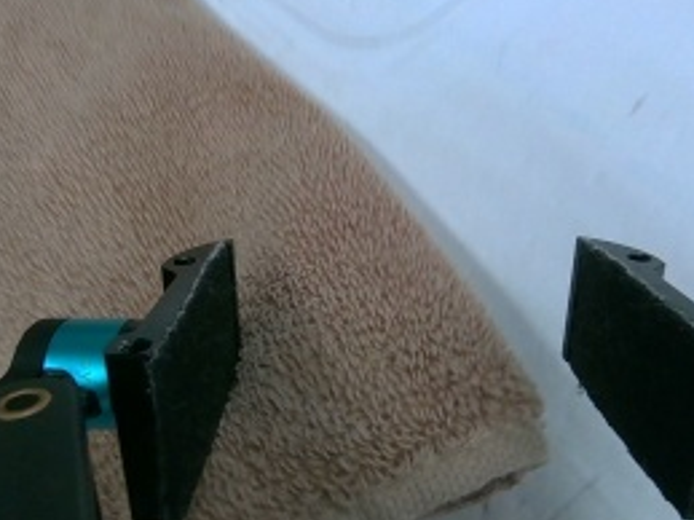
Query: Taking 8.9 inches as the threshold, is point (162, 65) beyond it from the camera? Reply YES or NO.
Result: NO
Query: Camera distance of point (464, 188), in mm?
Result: about 146 millimeters
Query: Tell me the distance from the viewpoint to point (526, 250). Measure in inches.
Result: about 5.4 inches
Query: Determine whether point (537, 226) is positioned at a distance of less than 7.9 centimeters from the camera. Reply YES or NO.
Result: NO
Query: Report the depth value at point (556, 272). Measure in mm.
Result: about 133 millimeters
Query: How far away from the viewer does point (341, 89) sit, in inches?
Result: about 6.6 inches
